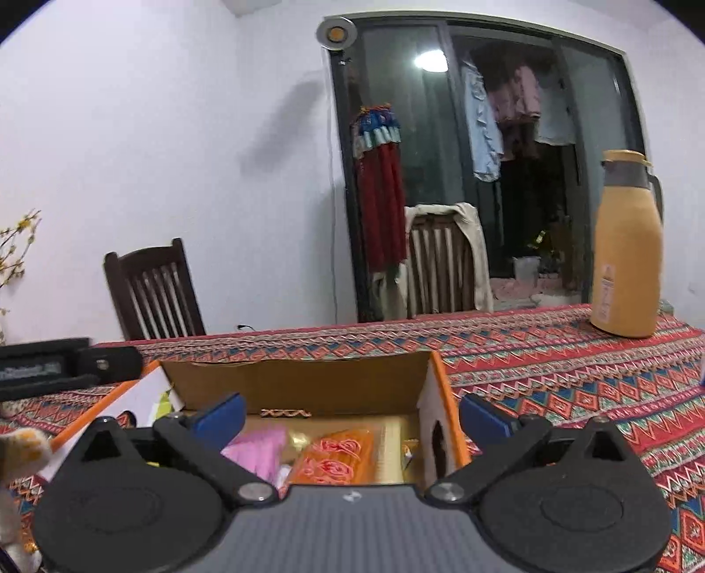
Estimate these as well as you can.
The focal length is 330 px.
**Depth of the point at [461, 157] from the viewer? Give it in m. Answer in JSON.**
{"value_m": 1.70}

**The point at [264, 228] is how far from the point at [174, 190]? Give it in m. Answer in JSON.**
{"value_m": 0.73}

**Find the distance between the point at [510, 80] and the camera. Give it in m. Answer in JSON.**
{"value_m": 1.95}

**Estimate the real-world distance between the point at [510, 80] and the point at [461, 157]. Give it in m. Answer in JSON.**
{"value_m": 1.24}

